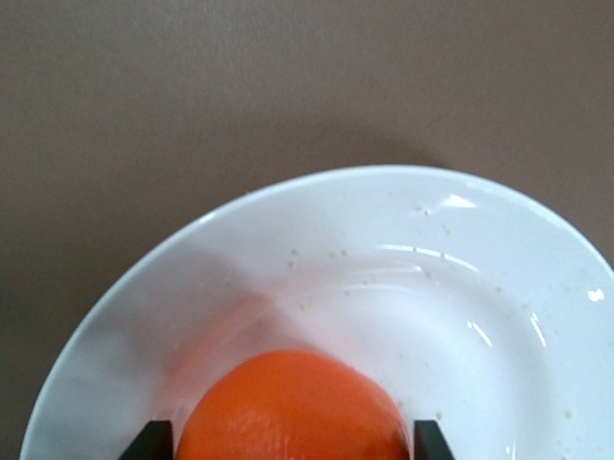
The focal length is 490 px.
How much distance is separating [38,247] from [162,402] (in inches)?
2.54

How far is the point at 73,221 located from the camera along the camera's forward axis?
16.2cm

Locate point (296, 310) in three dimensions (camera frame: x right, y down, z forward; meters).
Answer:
(-0.003, 0.028, 0.169)

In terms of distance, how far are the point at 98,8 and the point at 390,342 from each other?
14.3 cm

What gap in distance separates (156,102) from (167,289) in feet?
0.195

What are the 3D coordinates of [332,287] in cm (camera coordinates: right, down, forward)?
(0.9, 2.0, 16.8)

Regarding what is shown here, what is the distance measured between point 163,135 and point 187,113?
1.0cm

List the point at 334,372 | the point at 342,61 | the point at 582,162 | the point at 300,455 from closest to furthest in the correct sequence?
the point at 300,455 < the point at 334,372 < the point at 342,61 < the point at 582,162

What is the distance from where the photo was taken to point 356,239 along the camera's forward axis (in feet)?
0.517

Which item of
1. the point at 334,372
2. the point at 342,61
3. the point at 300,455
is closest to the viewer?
the point at 300,455

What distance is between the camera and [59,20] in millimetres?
150

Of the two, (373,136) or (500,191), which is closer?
(500,191)

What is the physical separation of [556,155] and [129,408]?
0.178 meters

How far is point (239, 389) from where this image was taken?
137mm

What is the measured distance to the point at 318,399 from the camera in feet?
0.432

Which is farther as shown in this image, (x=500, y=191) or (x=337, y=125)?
(x=337, y=125)

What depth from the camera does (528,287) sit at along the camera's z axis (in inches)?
6.36

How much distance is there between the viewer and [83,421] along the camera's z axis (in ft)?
0.487

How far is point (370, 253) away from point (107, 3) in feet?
0.363

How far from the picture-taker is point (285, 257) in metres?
0.157

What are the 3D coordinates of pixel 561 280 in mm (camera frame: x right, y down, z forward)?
(84, 17, 159)

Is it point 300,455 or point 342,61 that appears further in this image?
point 342,61

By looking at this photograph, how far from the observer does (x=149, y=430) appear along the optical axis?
0.470ft
